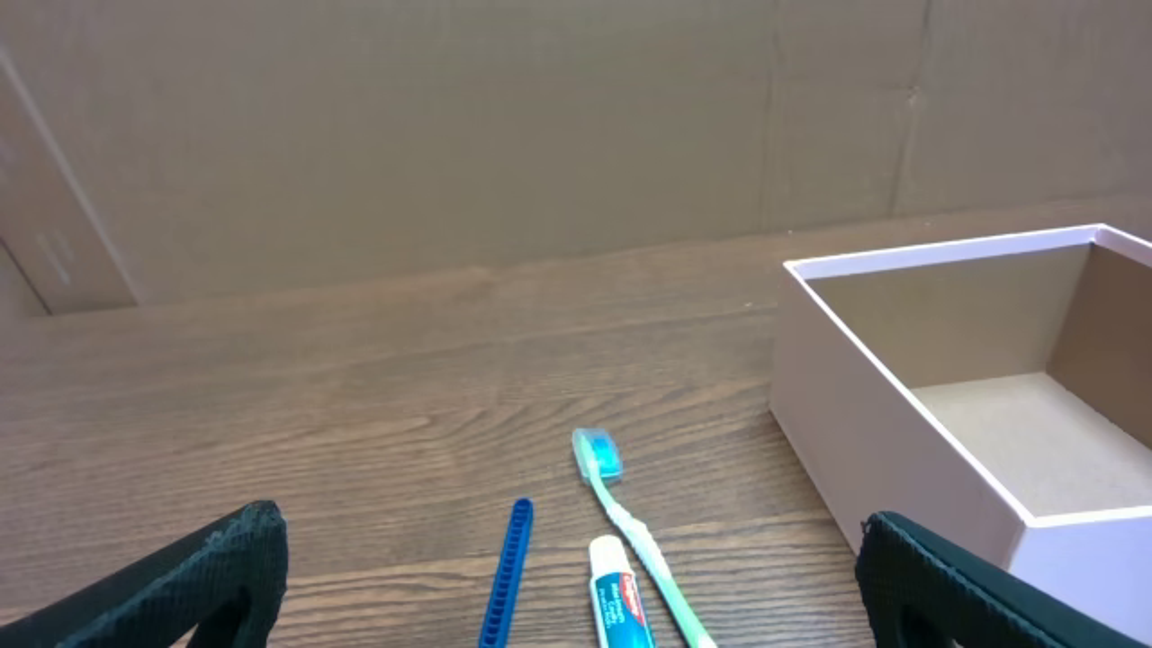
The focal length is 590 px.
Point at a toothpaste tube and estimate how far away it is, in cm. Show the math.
Location: (621, 621)
Edge pixels: (593, 601), (638, 588)
Apparent size = √((638 − 593)² + (601 − 588)²) = 47 px
True size ≈ 2.0 cm
Depth = focal length × true size ÷ apparent size = 590 × 2.0 ÷ 47 = 25.1 cm
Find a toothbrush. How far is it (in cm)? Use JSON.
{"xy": [598, 458], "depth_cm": 33.0}
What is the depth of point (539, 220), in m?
0.591
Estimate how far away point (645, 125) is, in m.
0.552
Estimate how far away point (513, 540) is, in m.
0.292
